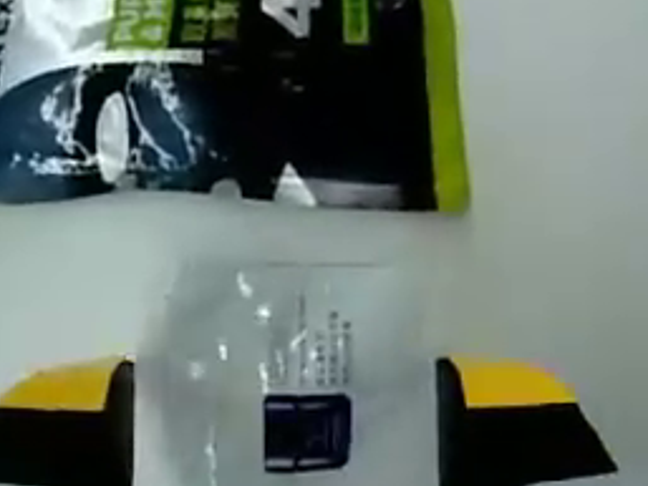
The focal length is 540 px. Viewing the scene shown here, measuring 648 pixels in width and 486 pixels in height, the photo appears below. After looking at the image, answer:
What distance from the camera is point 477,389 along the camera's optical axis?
9.3 cm

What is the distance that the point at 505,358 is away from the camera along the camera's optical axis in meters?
0.136

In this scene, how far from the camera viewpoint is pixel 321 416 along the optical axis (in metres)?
0.133

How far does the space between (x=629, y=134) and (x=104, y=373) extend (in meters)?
0.153

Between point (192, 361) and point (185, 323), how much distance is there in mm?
10

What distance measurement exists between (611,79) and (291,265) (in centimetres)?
11.0

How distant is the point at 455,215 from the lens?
0.137 metres

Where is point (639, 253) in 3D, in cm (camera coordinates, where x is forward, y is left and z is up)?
(13.9, -9.3, -0.7)

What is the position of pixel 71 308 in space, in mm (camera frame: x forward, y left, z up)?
(132, 67, -20)

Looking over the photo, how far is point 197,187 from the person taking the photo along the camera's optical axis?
0.435 ft

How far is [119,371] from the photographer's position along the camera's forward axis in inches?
4.17

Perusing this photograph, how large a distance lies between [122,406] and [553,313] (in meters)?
0.110

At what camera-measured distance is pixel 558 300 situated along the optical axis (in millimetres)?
137

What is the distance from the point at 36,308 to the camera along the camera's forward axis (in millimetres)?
132

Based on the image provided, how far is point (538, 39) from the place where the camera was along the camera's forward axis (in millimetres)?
140

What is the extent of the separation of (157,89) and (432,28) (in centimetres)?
7.7

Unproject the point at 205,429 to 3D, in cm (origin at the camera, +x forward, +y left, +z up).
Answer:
(13.3, 2.9, -5.0)

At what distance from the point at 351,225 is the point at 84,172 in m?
0.072
